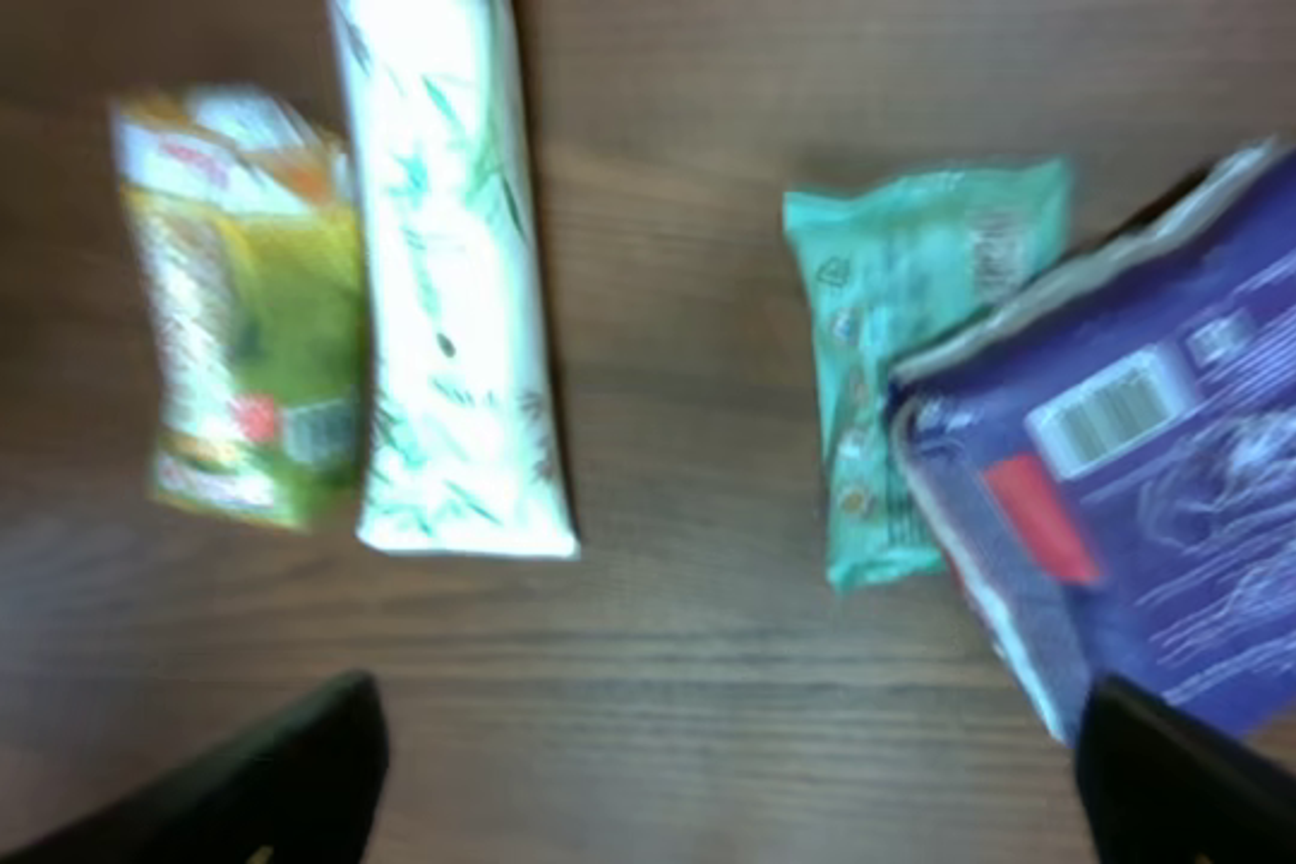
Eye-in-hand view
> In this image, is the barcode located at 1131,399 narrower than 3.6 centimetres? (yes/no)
yes
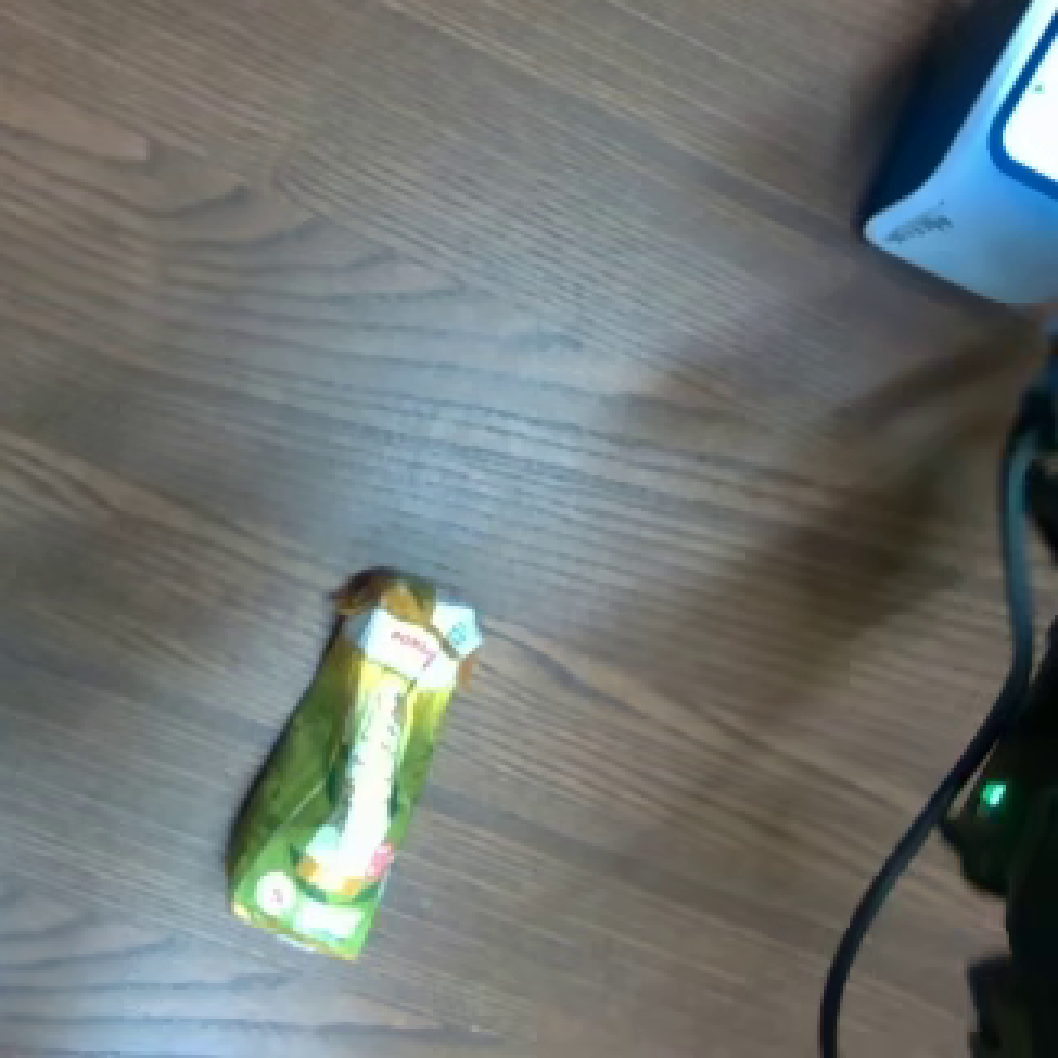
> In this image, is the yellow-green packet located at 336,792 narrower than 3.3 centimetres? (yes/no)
no
